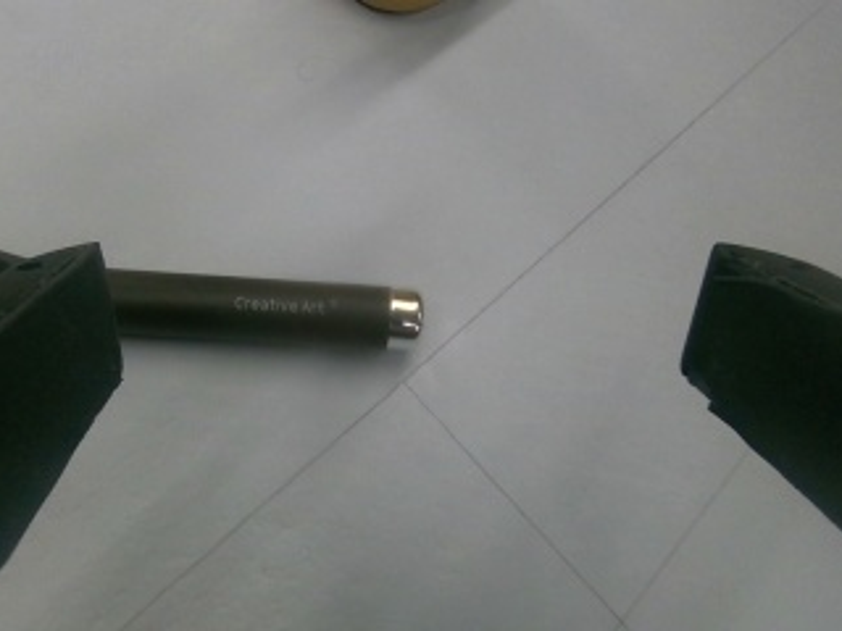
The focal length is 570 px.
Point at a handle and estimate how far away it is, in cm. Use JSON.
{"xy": [169, 306], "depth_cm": 16.2}
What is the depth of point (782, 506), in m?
0.183
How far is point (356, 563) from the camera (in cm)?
15.9
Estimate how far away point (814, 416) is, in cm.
6.8
